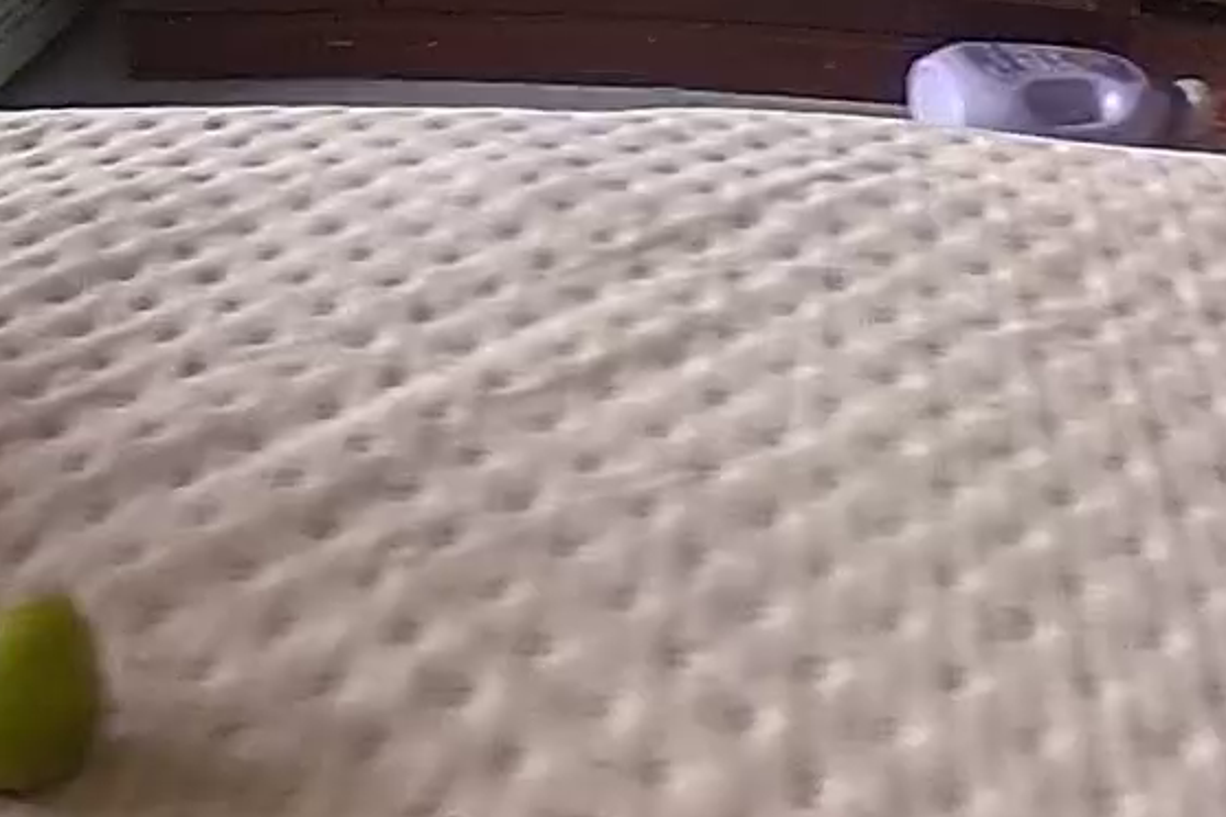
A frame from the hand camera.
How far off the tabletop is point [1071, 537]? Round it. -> 0.00 meters
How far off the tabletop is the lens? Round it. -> 0.19 meters
